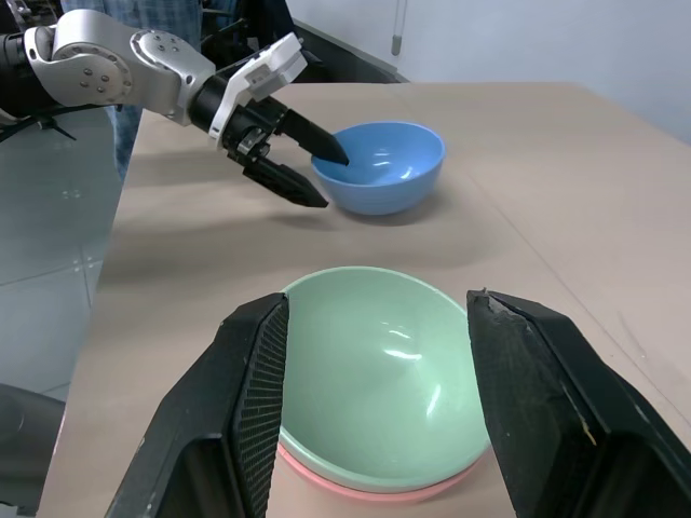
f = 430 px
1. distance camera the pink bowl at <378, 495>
179 millimeters
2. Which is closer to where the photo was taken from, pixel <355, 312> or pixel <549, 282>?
Pixel <355, 312>
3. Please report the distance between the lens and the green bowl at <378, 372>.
271 millimeters
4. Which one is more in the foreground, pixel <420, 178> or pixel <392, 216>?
Pixel <420, 178>
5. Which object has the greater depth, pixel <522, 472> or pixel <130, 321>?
Pixel <130, 321>
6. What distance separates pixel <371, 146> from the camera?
447 millimeters
